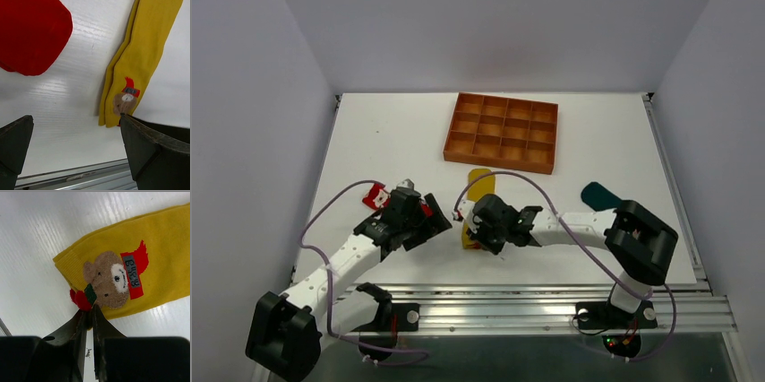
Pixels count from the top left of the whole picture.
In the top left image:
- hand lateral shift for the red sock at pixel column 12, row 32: 2 inches to the left
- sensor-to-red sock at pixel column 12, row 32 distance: 5 inches
